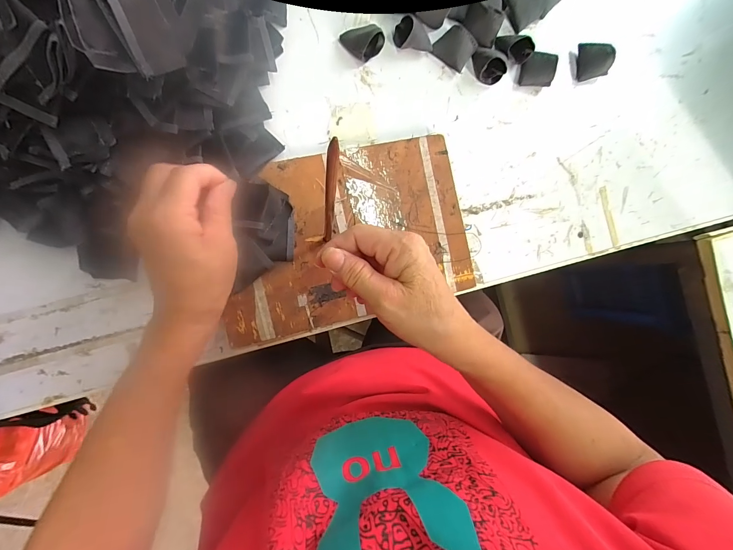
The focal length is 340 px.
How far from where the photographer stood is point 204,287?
0.738 ft

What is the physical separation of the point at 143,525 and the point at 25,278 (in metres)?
0.26

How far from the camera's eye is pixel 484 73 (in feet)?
1.27

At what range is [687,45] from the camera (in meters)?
0.44

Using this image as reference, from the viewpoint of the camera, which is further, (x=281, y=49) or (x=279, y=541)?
(x=281, y=49)

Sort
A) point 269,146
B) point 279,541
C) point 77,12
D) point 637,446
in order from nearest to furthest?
1. point 279,541
2. point 77,12
3. point 637,446
4. point 269,146

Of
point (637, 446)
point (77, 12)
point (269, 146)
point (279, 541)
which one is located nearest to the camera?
point (279, 541)

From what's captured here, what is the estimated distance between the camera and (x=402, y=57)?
38.4cm

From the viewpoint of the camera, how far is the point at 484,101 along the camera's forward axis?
399 mm

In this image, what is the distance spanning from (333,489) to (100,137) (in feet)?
1.03

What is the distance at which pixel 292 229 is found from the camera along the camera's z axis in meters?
0.34

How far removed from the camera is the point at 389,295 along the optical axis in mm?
213

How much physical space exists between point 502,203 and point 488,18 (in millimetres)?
199

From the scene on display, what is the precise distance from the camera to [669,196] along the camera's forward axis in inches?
16.77

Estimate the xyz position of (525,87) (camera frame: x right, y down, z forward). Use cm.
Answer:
(19.0, -22.4, 40.3)

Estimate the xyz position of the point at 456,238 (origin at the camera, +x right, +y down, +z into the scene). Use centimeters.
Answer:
(10.1, -4.1, 37.7)

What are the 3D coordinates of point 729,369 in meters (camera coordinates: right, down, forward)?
(0.474, 0.123, 0.439)

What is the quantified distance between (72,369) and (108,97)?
0.25m

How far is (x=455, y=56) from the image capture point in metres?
0.38

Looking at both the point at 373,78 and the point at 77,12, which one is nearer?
the point at 77,12

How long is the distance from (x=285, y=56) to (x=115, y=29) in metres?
0.18

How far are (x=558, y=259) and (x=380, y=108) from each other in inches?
10.79
